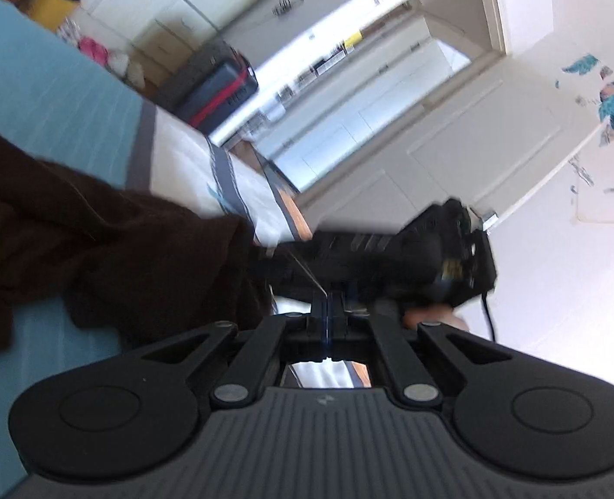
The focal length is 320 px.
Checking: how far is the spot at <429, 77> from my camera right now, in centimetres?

225.6 cm.

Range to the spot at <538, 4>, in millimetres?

1205 mm.

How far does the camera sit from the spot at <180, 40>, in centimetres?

144.3 cm.

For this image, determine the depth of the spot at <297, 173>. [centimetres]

281.9 cm.

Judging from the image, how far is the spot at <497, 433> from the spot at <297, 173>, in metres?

2.864 m.

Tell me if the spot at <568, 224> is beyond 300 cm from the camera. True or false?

False.

